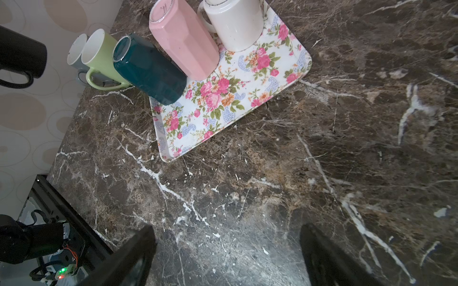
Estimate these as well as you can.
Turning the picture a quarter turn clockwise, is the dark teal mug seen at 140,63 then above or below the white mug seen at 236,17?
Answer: above
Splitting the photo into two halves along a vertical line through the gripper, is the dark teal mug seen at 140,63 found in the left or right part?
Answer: left
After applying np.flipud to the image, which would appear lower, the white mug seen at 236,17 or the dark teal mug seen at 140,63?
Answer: the white mug
